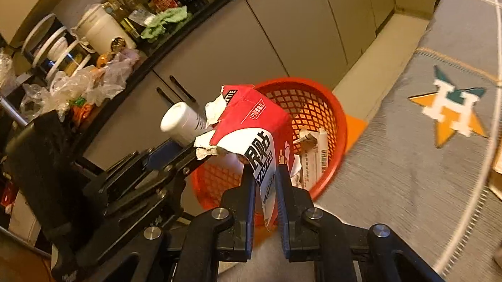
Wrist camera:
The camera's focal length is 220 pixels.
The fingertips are 3.4 in off the table.
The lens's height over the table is 7.8 in.
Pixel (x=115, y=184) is 4.3 in above the table.
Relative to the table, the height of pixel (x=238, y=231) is 5.0 in.
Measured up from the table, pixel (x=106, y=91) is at 2.6 in.
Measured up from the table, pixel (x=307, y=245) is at 4.7 in.
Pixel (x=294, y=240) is 4.7 in above the table.
